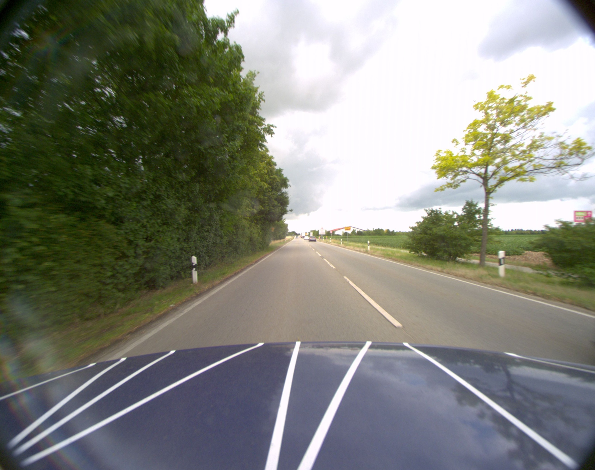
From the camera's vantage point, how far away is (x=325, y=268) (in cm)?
1042

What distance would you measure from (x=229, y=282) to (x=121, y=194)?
178 inches

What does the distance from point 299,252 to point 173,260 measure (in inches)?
557

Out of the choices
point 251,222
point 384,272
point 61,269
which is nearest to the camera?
point 61,269

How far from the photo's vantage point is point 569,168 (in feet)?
22.2

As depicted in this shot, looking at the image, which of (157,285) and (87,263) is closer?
(87,263)

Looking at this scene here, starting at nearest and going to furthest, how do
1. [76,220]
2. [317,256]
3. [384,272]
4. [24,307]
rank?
[24,307] < [76,220] < [384,272] < [317,256]

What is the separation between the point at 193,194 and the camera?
7040 millimetres

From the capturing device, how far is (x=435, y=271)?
903 cm

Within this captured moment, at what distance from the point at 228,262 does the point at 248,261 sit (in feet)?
7.22

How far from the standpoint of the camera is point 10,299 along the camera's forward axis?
9.65ft

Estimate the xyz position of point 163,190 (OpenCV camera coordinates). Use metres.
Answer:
(-3.70, -1.29, 5.70)

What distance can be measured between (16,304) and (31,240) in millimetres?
992

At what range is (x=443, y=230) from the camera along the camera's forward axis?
10.2 m

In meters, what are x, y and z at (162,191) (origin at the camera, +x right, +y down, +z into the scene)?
(-3.65, -1.23, 5.59)

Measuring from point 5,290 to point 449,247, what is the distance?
1413 centimetres

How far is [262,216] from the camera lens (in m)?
18.4

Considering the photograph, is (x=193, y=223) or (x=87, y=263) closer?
(x=87, y=263)

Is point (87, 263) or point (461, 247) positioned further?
point (461, 247)

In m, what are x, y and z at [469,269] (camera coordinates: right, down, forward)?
(7.97, 1.50, 9.76)

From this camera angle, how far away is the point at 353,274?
28.6 ft

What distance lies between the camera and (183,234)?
7.25 meters

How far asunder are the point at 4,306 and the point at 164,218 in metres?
3.26
